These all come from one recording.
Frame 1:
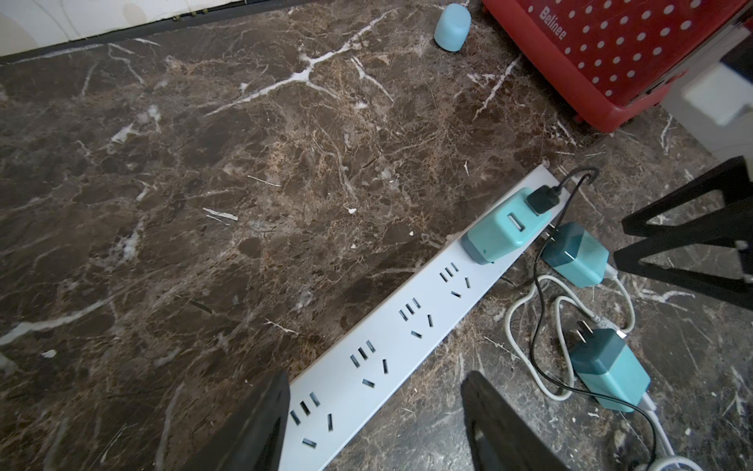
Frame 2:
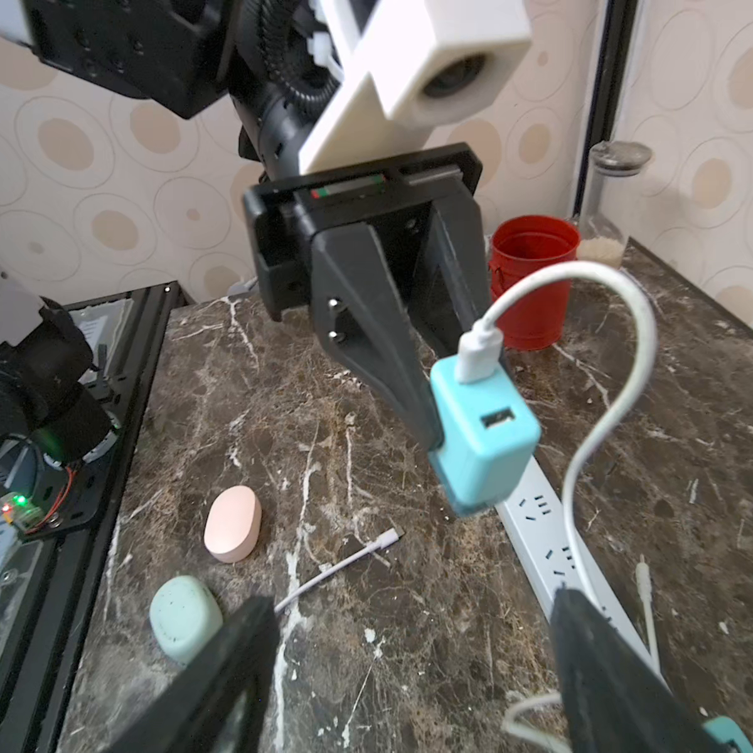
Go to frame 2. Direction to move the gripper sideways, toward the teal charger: right.
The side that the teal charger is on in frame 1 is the right.
